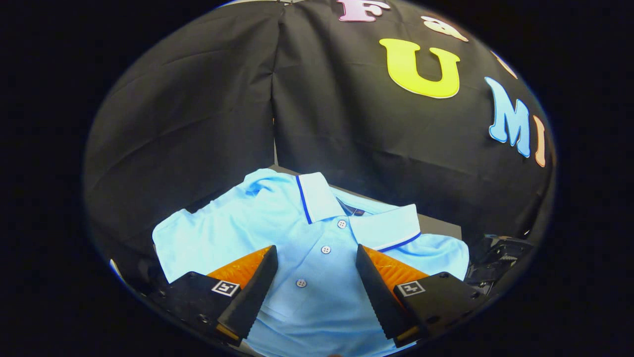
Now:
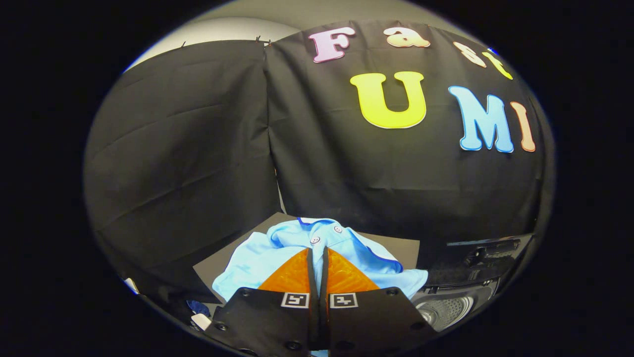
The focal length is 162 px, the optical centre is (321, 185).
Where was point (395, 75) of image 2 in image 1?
[430, 49]
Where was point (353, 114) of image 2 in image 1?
[377, 71]
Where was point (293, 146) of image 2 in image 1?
[299, 95]
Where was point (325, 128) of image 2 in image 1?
[342, 79]
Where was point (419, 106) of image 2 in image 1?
[453, 82]
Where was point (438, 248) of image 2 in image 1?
hidden
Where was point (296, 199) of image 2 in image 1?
[293, 154]
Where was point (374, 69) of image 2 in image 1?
[408, 39]
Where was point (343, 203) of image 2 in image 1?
[348, 165]
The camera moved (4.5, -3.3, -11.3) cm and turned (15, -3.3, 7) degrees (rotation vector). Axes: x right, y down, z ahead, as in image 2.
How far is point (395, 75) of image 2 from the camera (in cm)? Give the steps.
Match in image 1: (430, 49)
Lens distortion: too large to triangulate
Depth by eye: about 49.0 cm
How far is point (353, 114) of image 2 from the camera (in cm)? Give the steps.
Match in image 1: (377, 71)
Lens distortion: too large to triangulate
Depth by eye: about 64.1 cm
